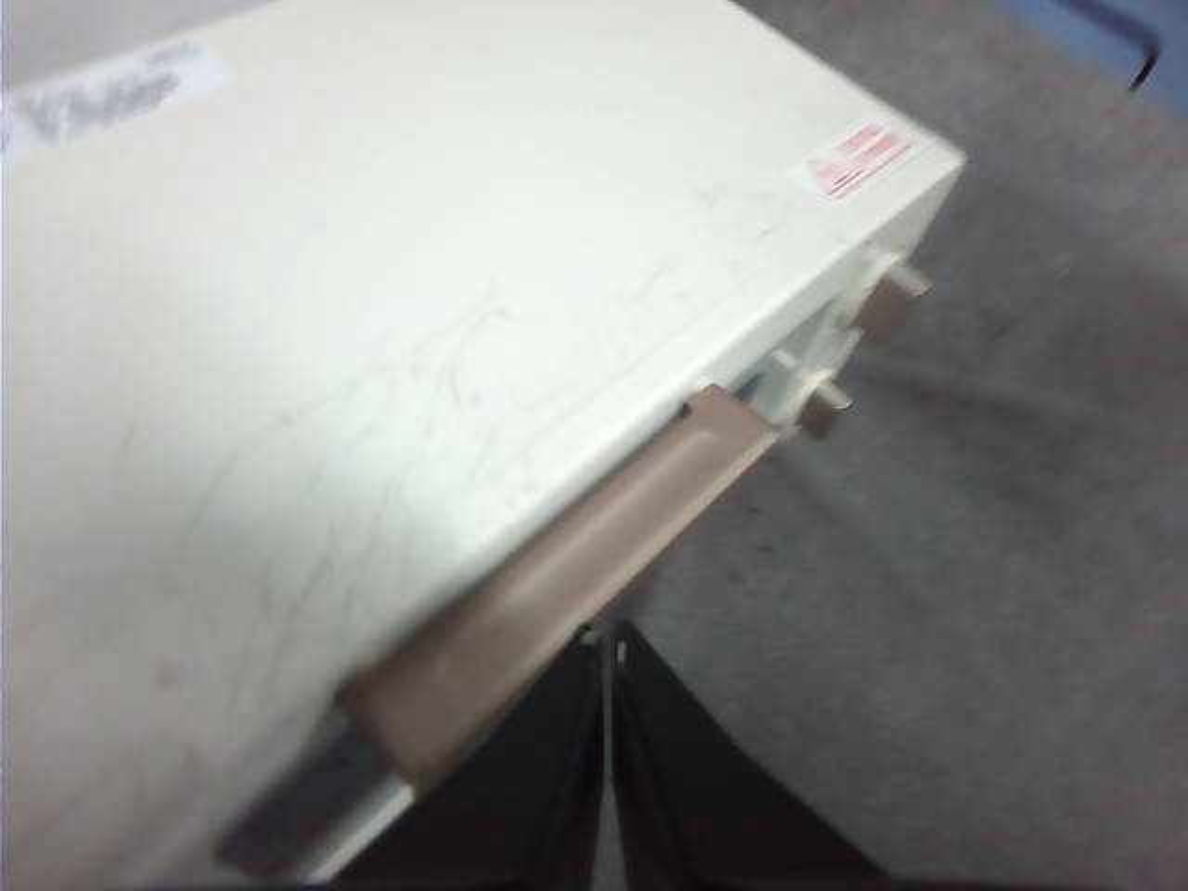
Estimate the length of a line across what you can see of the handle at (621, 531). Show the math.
Physical span ≈ 13.3 cm
Edge pixels: (379, 740), (757, 416)
Span in the image = √((757 - 379)² + (740 - 416)²) = 498 px
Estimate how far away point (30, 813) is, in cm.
15.7
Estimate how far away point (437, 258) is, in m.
0.244
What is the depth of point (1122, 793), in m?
0.398
